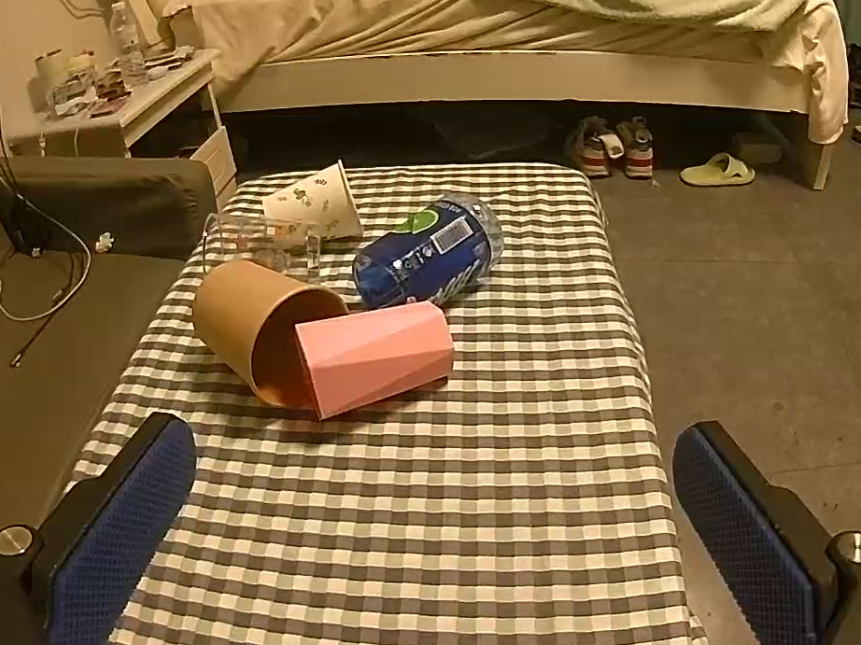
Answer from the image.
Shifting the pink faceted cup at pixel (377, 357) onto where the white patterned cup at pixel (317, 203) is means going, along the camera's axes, 68 millimetres left, 108 millimetres up and 147 millimetres forward.
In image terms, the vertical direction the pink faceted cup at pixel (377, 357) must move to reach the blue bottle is up.
